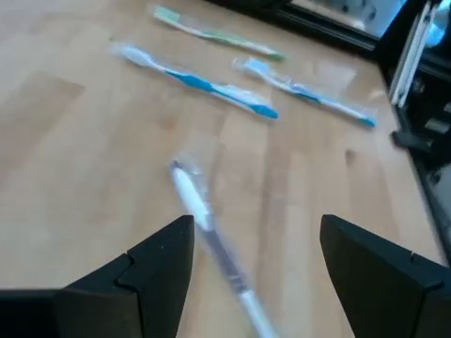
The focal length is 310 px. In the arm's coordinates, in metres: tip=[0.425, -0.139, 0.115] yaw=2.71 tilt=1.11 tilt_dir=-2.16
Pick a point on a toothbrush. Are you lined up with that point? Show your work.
Toothbrush: pixel (239, 97)
Where the gripper would land if lowered straight down: (188, 318)
Offset right in the picture ≈ 0.032 m
Offset up in the picture ≈ 0.227 m
Picture right, in the arm's axes = (cos(yaw), sin(yaw)) = (cos(2.71), sin(2.71)) = (-0.908, 0.418)
Picture up, in the arm's axes = (-sin(yaw), cos(yaw)) = (-0.418, -0.908)
Move = offset right × picture right + offset up × picture up = 0.032 × (-0.908, 0.418) + 0.227 × (-0.418, -0.908) = (-0.124, -0.193) m
New position = tip + move = (0.425, -0.139) + (-0.124, -0.193) = (0.301, -0.332) m
Distance to move = √((-0.124)² + (-0.193)²) = 0.229 m
Lined up (within 0.02 m)? 0.229 ≥ 0.02, so no
